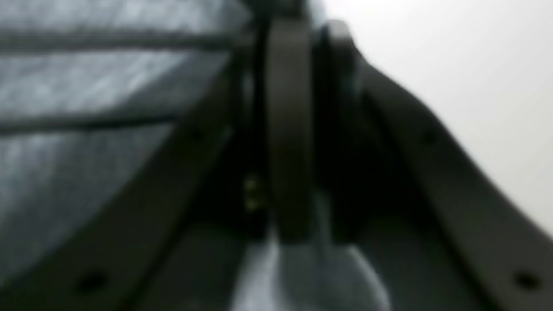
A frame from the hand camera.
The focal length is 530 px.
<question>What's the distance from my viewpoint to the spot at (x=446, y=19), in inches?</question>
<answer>7.0</answer>
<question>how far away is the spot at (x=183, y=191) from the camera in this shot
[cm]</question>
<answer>7.5</answer>
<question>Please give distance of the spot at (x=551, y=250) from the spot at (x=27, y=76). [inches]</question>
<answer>4.3</answer>
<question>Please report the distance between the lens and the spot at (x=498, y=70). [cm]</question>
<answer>18.8</answer>
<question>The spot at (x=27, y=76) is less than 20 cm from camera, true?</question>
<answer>Yes</answer>
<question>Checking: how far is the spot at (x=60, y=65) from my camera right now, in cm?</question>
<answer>12.2</answer>
